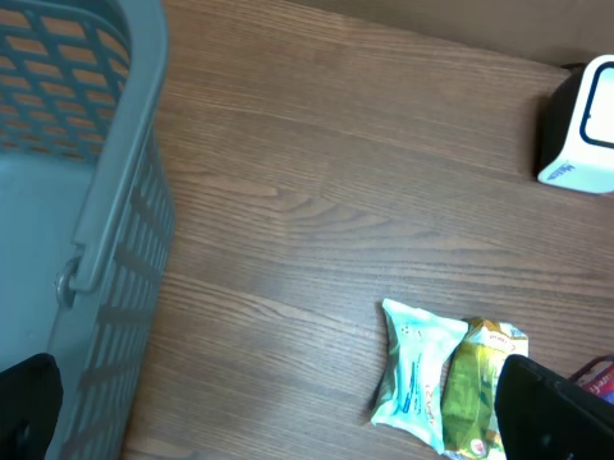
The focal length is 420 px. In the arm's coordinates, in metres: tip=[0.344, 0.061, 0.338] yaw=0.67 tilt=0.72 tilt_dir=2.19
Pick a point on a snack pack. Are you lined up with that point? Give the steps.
Snack pack: at (427, 334)
Spot straight below the gripper: (256, 352)
Error right in the picture: about 0.171 m
Error up in the picture: about 0.019 m
Picture right, in the arm's axes = (cos(yaw), sin(yaw)) = (cos(0.67), sin(0.67)) = (0.784, 0.621)
Picture up, in the arm's axes = (-sin(yaw), cos(yaw)) = (-0.621, 0.784)
Move = error right * picture right + error up * picture up = 0.171 * (0.784, 0.621) + 0.019 * (-0.621, 0.784) = (0.122, 0.121) m
Goal = tip + move = (0.344, 0.061) + (0.122, 0.121) = (0.466, 0.182) m
Distance to move = sqrt(0.122^2 + 0.121^2) = 0.172 m
Lined up (within 0.02 m)? 0.172 >= 0.02, so no
